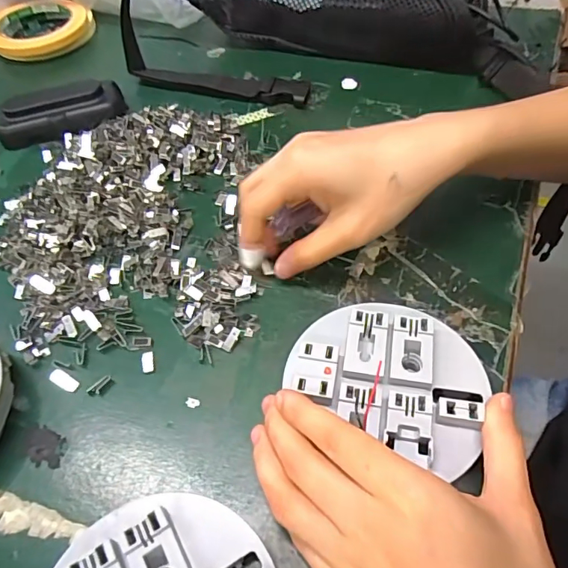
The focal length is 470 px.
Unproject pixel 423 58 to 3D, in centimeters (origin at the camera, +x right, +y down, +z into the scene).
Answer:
(12.6, -20.4, 42.8)

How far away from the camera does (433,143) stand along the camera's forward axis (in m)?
0.249

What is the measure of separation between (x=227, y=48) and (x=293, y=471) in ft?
1.393

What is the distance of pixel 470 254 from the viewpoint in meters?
0.307

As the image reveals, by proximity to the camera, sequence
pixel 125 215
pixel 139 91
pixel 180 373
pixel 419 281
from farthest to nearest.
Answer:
pixel 139 91, pixel 125 215, pixel 419 281, pixel 180 373

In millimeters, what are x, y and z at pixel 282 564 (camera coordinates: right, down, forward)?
(0, 122, 205)

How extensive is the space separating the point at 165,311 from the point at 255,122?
199 millimetres

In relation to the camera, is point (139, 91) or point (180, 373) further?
point (139, 91)

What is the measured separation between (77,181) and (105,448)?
7.83 inches

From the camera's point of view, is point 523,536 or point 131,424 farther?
point 131,424

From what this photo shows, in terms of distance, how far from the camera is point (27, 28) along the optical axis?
54.4 centimetres

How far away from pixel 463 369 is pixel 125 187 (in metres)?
0.261

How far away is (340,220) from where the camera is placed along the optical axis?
0.856 ft

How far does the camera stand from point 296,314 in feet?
0.946

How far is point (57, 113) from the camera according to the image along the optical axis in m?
0.402

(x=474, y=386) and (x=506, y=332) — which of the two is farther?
(x=506, y=332)

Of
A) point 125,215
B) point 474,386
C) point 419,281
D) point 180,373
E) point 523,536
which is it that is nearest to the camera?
point 523,536

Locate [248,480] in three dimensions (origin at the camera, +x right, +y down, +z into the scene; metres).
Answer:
(-0.018, 0.097, 0.233)

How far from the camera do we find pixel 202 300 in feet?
0.962

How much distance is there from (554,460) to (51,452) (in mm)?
320

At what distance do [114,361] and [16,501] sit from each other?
8.2cm

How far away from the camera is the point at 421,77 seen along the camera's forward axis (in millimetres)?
429

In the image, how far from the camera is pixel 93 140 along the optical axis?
0.360 meters
